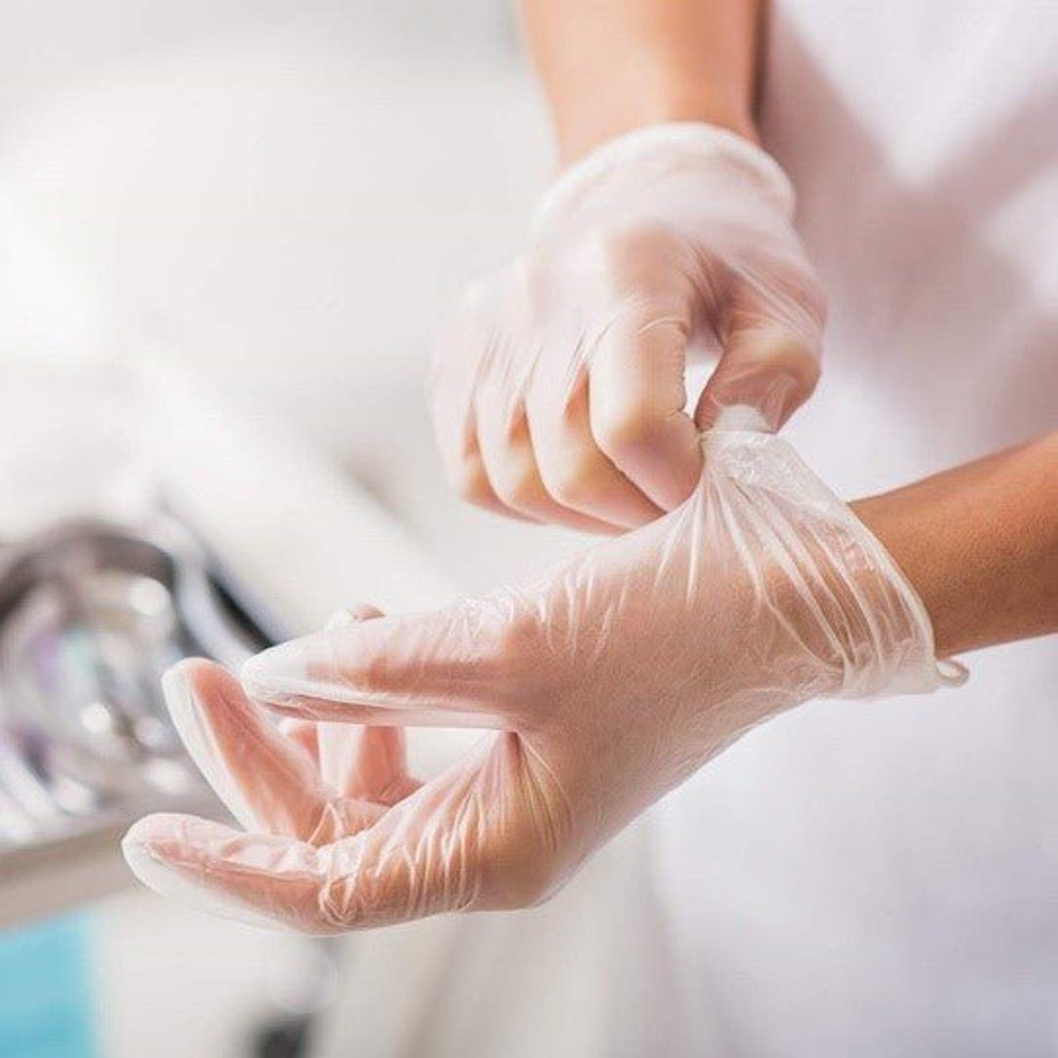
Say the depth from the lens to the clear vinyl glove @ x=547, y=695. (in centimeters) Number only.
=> 58.6
